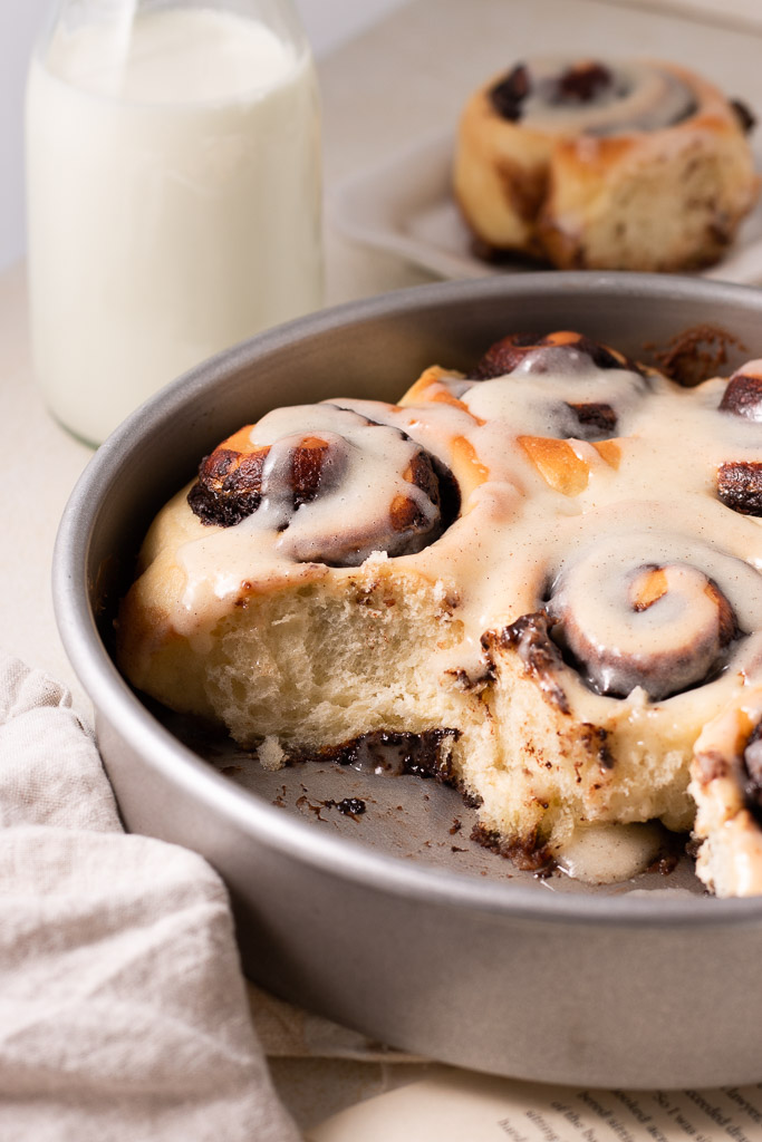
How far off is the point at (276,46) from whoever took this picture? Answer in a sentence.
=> Measured from the camera, the point at (276,46) is 56.8 centimeters away.
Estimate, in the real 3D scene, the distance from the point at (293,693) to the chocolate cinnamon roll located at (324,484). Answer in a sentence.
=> A string stretched from the point at (293,693) to the chocolate cinnamon roll located at (324,484) would measure 5.3 centimeters.
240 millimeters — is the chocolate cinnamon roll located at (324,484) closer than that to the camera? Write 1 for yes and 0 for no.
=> 0
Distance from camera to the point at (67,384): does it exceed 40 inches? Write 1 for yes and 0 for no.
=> 0
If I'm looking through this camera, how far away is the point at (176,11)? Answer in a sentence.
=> Along the camera's viewing axis, the point at (176,11) is 56.1 centimeters out.
